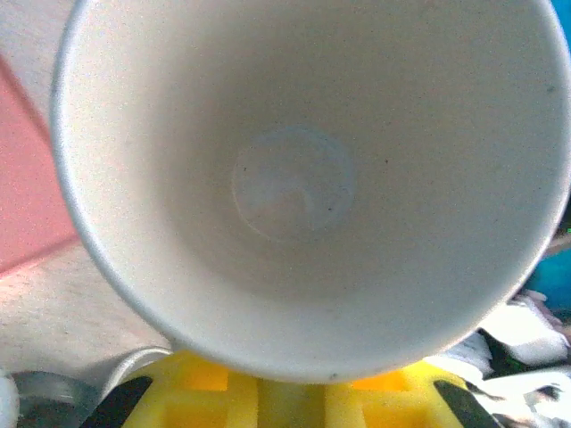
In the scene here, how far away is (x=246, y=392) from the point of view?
5.8 cm

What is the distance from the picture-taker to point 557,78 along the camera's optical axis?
56 mm

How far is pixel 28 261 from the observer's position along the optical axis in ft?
0.995

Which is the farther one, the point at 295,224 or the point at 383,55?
the point at 295,224

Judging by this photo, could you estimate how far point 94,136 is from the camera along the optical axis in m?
0.058

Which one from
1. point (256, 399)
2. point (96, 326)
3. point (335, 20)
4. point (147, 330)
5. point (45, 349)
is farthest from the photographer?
point (147, 330)

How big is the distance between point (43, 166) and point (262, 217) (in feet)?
1.051

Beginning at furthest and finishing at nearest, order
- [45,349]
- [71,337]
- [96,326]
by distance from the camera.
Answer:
1. [96,326]
2. [71,337]
3. [45,349]

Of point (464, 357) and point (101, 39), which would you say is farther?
point (464, 357)

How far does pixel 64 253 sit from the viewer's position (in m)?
0.335

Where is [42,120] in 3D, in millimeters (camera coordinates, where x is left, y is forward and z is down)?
(256, 362, -98)

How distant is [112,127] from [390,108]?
69mm

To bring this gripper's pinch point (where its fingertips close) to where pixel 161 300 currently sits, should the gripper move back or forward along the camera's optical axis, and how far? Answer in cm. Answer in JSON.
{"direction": "back", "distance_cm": 4.1}

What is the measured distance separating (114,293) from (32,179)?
13.8 centimetres

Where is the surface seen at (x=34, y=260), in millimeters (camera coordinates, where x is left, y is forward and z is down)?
(225, 308, 42)

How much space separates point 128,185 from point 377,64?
67 millimetres

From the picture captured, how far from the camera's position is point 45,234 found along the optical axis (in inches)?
12.79

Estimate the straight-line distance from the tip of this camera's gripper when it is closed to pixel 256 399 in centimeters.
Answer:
3.7

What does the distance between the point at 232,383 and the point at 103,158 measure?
46 mm

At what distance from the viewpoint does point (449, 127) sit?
7.8 centimetres

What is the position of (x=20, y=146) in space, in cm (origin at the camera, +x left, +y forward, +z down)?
(26.0, 33.7, -6.6)

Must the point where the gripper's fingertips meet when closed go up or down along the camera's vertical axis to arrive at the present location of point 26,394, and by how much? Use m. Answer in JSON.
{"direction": "down", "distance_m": 0.075}

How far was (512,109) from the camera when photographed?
6.4cm

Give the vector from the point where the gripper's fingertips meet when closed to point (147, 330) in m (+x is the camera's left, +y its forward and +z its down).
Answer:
(0.152, 0.285, 0.094)

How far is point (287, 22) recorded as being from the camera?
86 mm
